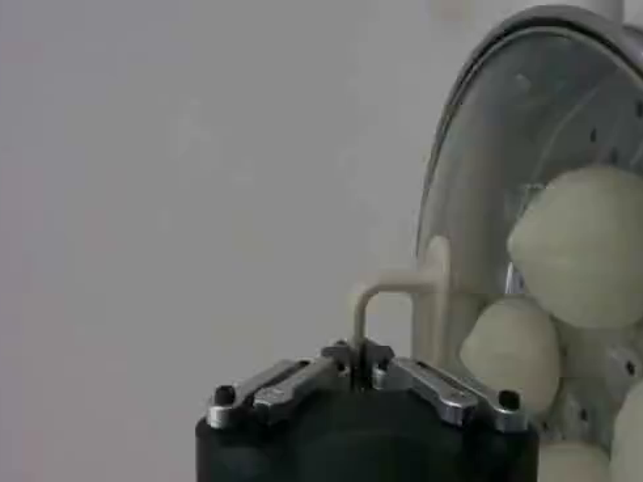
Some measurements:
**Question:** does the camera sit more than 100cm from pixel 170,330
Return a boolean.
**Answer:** false

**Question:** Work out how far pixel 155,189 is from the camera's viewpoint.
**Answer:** 51.1cm.

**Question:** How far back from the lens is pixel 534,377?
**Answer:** Somewhere near 24.1cm.

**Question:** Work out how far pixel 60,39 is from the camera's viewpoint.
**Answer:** About 49.2cm.

